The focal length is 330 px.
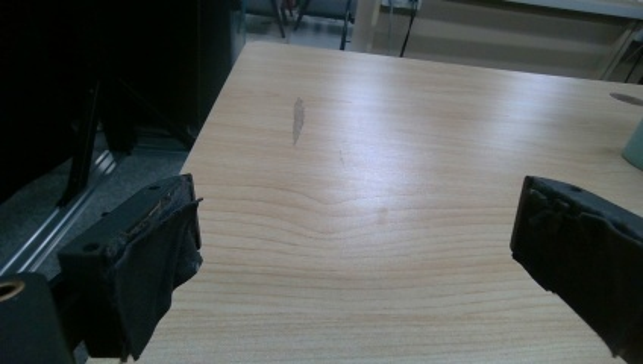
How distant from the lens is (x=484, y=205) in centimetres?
21.6

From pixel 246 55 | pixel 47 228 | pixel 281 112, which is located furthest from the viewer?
pixel 47 228

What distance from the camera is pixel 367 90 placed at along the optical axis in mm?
362

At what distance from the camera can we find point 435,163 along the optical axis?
25.3 centimetres

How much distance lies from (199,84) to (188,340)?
129.6 cm

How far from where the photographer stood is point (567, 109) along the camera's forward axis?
39.9 centimetres

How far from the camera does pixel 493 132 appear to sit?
1.032 feet

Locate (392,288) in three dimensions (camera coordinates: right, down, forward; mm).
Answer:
(33, 50, 154)

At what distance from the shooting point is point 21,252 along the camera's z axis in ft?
3.019

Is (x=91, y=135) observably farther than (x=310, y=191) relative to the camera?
Yes

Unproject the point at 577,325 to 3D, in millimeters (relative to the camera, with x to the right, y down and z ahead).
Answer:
(117, 66, 150)

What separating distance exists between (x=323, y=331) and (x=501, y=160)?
21.7 centimetres

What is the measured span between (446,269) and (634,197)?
19.5 centimetres

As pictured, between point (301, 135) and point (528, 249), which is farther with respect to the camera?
point (301, 135)

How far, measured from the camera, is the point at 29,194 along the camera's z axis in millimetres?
1081

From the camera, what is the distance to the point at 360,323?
13.8 cm

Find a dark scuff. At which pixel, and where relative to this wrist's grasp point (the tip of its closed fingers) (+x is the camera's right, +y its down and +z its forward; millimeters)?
[297,119], offset (-30, -62, 170)

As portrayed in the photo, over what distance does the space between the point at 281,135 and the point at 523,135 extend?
236 millimetres
